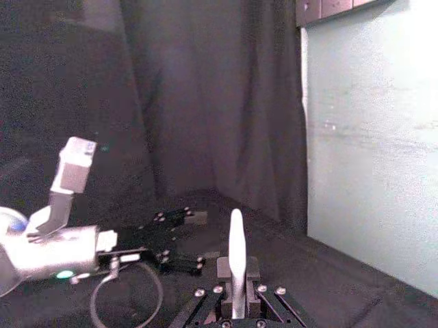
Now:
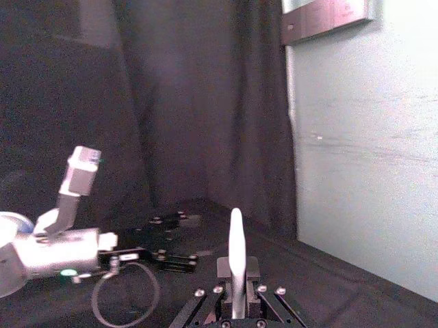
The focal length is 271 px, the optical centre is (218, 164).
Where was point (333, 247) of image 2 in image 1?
[345, 242]
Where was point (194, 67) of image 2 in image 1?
[201, 52]
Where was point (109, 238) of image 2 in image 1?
[109, 238]
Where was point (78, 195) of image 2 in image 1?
[71, 192]
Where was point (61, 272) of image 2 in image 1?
[57, 274]
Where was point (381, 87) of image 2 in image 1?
[404, 72]
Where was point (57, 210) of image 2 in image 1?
[49, 208]
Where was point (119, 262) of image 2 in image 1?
[119, 263]
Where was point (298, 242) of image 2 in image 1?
[309, 238]
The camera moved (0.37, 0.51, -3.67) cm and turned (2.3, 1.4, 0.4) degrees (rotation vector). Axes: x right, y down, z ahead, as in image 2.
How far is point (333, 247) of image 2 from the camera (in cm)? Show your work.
Same point in image 1: (345, 242)
Lens distortion: small
Corrected for the turn = (345, 242) rotated by (-2.3, -1.4, -0.4) degrees = (339, 252)
Disparity in x = 339 − 333 = 6 px, too small to triangulate
Depth by eye ≈ 85.9 cm
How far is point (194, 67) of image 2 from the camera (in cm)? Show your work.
Same point in image 1: (201, 52)
Lens distortion: small
Corrected for the turn = (201, 52) rotated by (-2.3, -1.4, -0.4) degrees = (194, 64)
Disparity in y = 64 − 67 = -3 px, too small to triangulate
Depth by eye ≈ 79.5 cm
